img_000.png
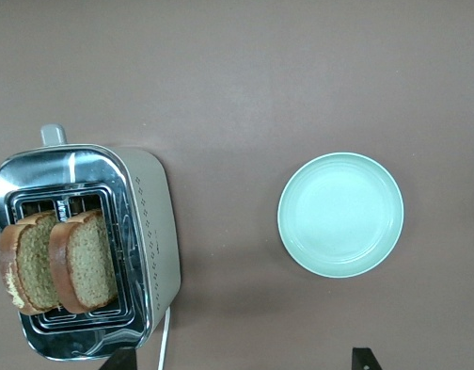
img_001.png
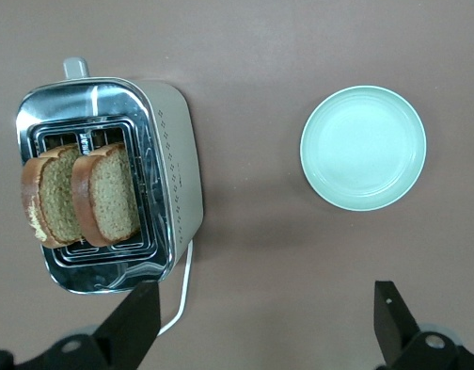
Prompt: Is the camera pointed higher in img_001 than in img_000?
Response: no

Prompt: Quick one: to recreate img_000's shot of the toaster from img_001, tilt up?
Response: yes

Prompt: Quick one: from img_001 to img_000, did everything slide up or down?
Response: down

